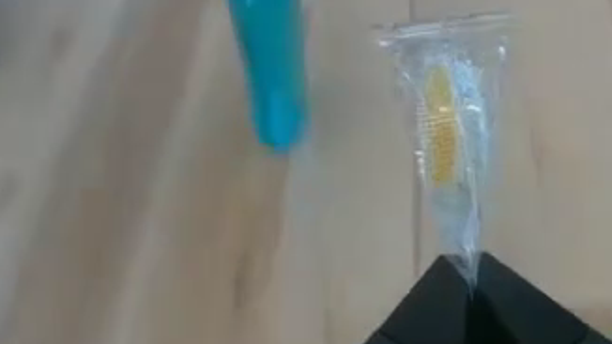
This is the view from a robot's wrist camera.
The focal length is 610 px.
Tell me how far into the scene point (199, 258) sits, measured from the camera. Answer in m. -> That's 0.200 m.
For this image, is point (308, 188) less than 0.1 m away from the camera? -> No
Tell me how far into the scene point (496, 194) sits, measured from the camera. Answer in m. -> 0.201 m or so.
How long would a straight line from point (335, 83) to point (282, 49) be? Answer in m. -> roughly 0.052 m
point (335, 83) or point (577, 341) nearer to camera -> Point (577, 341) is nearer the lens.
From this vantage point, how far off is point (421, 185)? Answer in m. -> That's 0.207 m.
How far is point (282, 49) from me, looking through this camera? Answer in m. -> Around 0.193 m.
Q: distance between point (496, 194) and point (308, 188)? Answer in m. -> I'd say 0.064 m.
